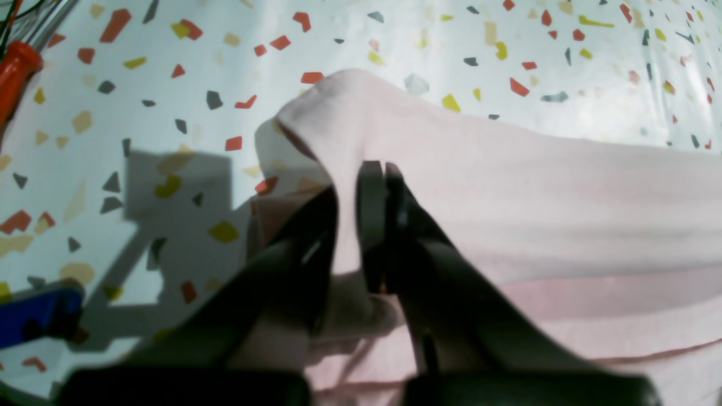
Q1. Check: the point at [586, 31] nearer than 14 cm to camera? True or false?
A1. False.

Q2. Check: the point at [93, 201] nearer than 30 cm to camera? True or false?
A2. True.

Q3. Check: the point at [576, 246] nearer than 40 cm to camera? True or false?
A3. True.

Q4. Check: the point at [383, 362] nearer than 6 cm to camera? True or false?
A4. False.

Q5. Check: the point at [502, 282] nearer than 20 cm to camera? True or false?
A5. True.

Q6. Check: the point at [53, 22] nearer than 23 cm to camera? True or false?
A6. True.

